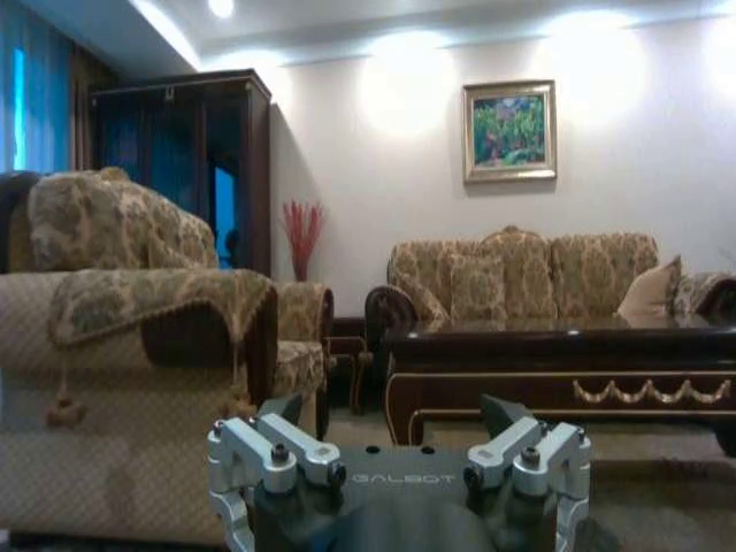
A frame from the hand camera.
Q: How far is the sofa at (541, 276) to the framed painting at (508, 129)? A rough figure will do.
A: 1.04 metres
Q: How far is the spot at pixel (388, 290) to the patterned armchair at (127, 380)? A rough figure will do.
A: 1.54 metres
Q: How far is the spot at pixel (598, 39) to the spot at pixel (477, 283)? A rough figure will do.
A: 2.00 metres
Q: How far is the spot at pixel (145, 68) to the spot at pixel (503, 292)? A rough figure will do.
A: 3.63 metres
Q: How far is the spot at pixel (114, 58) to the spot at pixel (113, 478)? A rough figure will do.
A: 3.43 metres
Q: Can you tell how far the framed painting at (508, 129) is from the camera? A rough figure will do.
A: 3.23 metres
